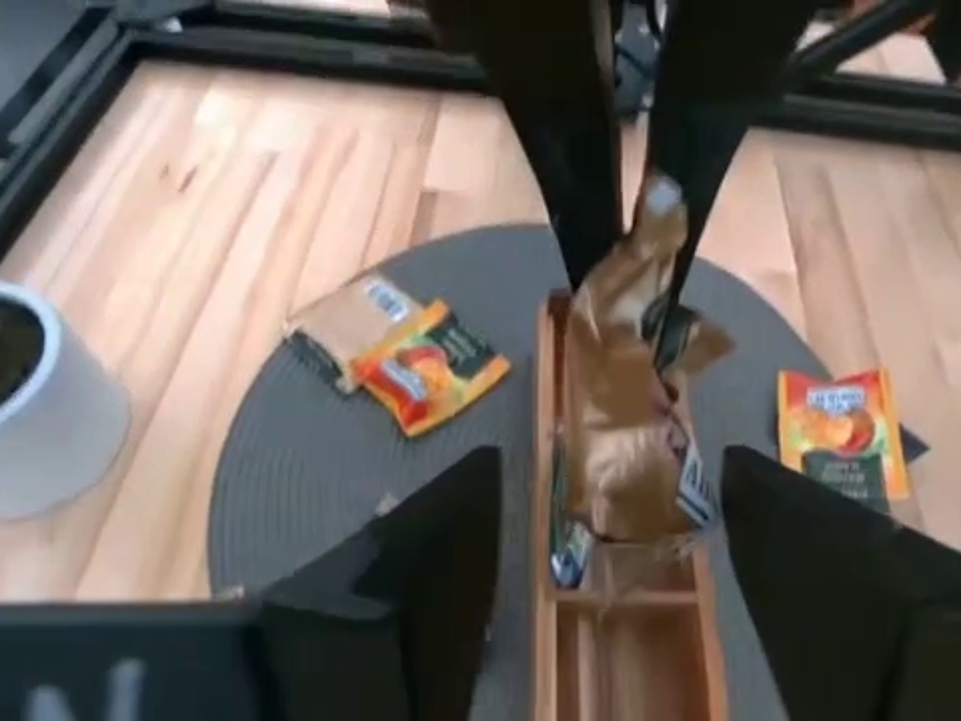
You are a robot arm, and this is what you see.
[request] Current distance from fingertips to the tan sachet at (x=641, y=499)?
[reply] About 0.5 in straight-line.
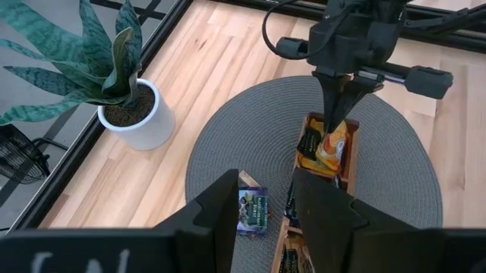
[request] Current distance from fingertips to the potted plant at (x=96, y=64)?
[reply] About 11.1 in straight-line.
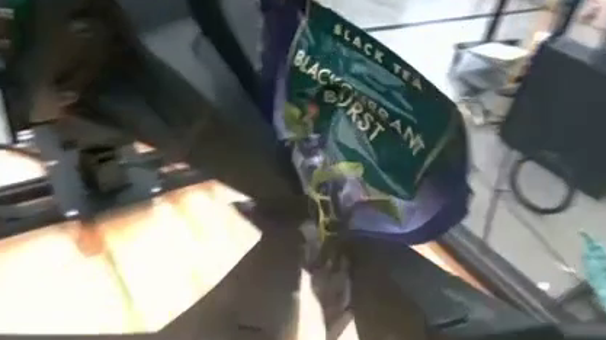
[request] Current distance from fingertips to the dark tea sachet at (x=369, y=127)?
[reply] About 1.1 in straight-line.
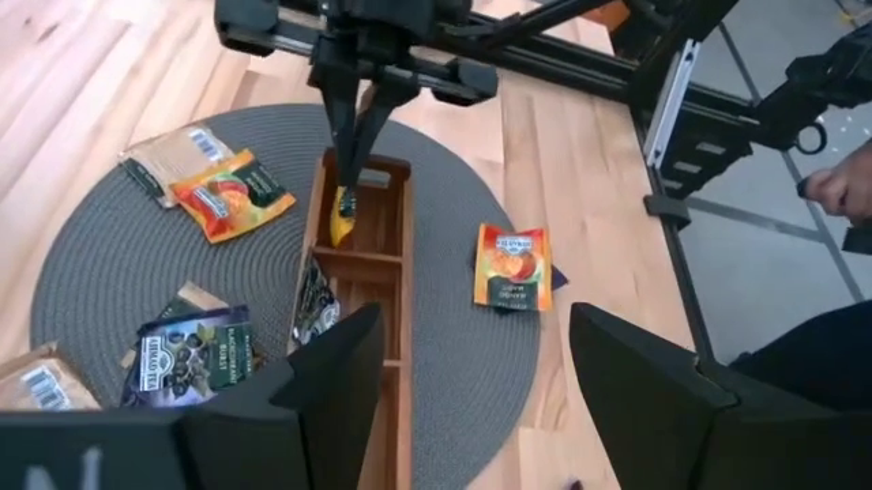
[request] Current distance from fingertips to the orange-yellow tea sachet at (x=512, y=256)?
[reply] About 11.3 in straight-line.
